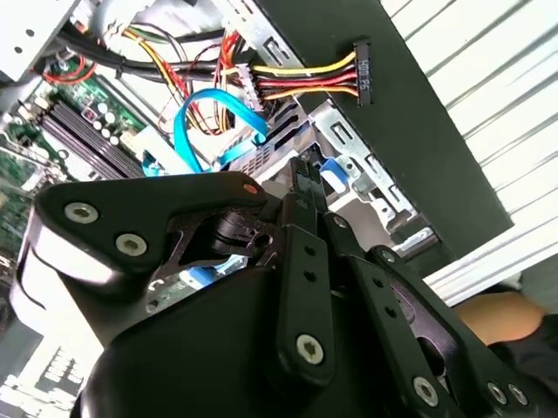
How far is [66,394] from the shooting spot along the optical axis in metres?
0.357

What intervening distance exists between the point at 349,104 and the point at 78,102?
0.257 meters

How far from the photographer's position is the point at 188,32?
0.284 metres

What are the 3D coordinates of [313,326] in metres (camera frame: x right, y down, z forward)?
(0.007, 0.024, 0.070)

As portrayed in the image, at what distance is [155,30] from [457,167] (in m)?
0.241

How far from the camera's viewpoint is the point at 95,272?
6.7 cm

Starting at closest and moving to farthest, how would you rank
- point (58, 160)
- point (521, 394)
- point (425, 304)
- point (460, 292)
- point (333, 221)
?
1. point (521, 394)
2. point (425, 304)
3. point (333, 221)
4. point (58, 160)
5. point (460, 292)

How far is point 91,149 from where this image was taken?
0.317 m

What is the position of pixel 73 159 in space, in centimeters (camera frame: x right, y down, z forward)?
(-19.6, -4.6, 32.8)

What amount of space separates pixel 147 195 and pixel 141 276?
25 millimetres

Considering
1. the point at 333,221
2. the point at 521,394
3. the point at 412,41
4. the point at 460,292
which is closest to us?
the point at 521,394

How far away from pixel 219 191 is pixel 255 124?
0.120 meters

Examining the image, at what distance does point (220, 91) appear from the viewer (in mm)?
191

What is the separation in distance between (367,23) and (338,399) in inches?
5.10

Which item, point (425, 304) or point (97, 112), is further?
point (97, 112)

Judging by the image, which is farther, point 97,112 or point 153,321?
point 97,112

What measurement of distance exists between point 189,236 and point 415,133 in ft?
0.370

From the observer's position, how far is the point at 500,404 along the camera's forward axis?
0.255 feet

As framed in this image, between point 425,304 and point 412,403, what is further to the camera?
point 425,304

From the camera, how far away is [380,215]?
19.7 cm

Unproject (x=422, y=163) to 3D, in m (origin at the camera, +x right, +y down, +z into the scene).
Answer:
(0.069, -0.021, 0.164)

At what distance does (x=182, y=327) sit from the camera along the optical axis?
2.53 inches

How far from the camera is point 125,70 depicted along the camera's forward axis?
250 mm
